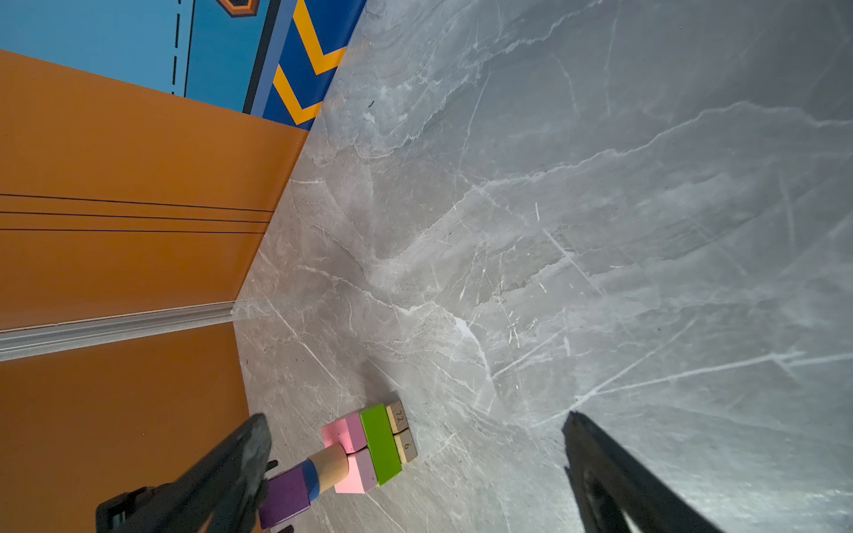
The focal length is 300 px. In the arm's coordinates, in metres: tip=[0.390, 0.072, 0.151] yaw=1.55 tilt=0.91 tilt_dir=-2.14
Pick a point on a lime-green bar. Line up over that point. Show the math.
Lime-green bar: pixel (381, 443)
Going straight down, the gripper lands at: (574, 336)
Offset right in the picture: about -0.160 m
Offset up in the picture: about -0.125 m
Picture right, in the arm's axes = (cos(yaw), sin(yaw)) = (cos(1.55), sin(1.55)) = (0.021, 1.000)
Picture up, in the arm's axes = (-sin(yaw), cos(yaw)) = (-1.000, 0.021)
Move = offset right * picture right + offset up * picture up = -0.160 * (0.021, 1.000) + (-0.125) * (-1.000, 0.021) = (0.122, -0.163) m
Goal = tip + move = (0.390, 0.072) + (0.122, -0.163) = (0.512, -0.091) m
Distance to move = sqrt(0.122^2 + (-0.163)^2) = 0.204 m
Lined up before the move (within 0.02 m)? 0.204 >= 0.02, so no
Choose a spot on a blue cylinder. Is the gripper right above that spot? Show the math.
Blue cylinder: pixel (311, 478)
Going straight down, the gripper lands at: (574, 336)
Offset right in the picture: about -0.174 m
Offset up in the picture: about -0.132 m
Picture right, in the arm's axes = (cos(yaw), sin(yaw)) = (cos(1.55), sin(1.55)) = (0.021, 1.000)
Picture up, in the arm's axes = (-sin(yaw), cos(yaw)) = (-1.000, 0.021)
Move = offset right * picture right + offset up * picture up = -0.174 * (0.021, 1.000) + (-0.132) * (-1.000, 0.021) = (0.128, -0.177) m
Goal = tip + move = (0.390, 0.072) + (0.128, -0.177) = (0.518, -0.105) m
Distance to move = sqrt(0.128^2 + (-0.177)^2) = 0.218 m
Lined up (within 0.02 m)? 0.218 >= 0.02, so no
